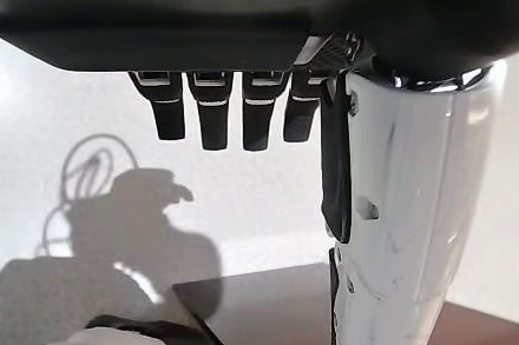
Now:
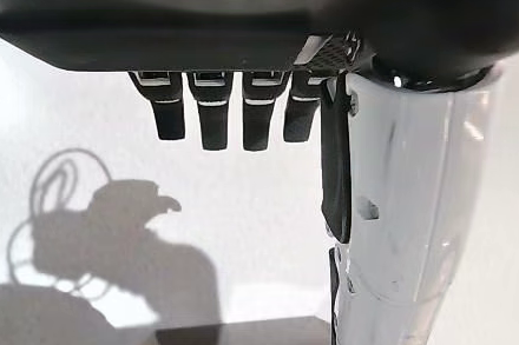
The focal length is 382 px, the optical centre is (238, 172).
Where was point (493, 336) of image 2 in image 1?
[500, 267]
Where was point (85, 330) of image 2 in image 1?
[107, 288]
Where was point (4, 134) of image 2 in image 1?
[8, 115]
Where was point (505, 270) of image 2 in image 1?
[510, 204]
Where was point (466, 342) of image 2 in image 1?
[473, 275]
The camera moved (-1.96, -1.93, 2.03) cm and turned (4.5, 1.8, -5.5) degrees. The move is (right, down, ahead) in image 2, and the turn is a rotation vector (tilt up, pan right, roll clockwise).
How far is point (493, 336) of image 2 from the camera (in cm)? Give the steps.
In image 1: (500, 267)
Lens distortion: small
With the camera's turn undone = (500, 267) rotated by (-4.5, -1.8, 5.5) degrees = (477, 322)
Disparity in x = 477 − 493 = -16 px
Pixels from centre = 477 − 238 = 239 px
Depth = (focal length × move right − pixels from centre × move ahead) / disparity = (382 × (-1.96) − 239 × 2.03) / (-16) = (-748.72 − 485.17) / (-16) = -1233.89 / (-16) = 77.1 cm
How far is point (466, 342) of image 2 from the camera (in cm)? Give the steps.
In image 1: (473, 275)
Lens distortion: small
With the camera's turn undone = (473, 275) rotated by (-4.5, -1.8, 5.5) degrees = (450, 328)
Disparity in x = 450 − 466 = -16 px
Pixels from centre = 450 − 238 = 212 px
Depth = (focal length × move right − pixels from centre × move ahead) / disparity = (382 × (-1.96) − 212 × 2.03) / (-16) = (-748.72 − 430.36) / (-16) = -1179.08 / (-16) = 73.7 cm
